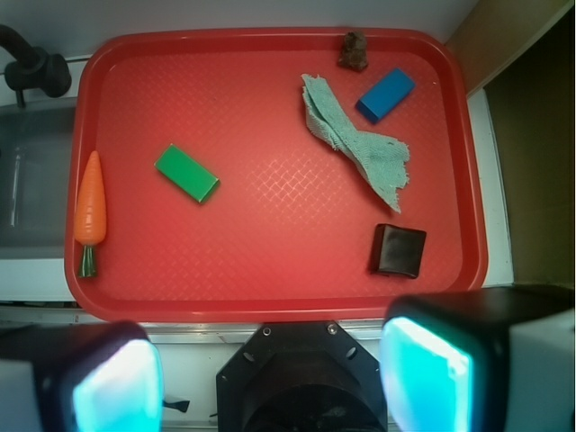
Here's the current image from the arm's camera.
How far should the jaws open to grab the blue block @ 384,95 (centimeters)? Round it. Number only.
3
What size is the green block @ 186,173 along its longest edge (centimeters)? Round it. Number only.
6
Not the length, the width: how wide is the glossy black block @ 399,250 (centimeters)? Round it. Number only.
5
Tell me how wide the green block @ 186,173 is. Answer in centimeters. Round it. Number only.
3
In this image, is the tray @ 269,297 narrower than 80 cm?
Yep
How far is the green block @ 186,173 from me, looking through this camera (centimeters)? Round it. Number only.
29
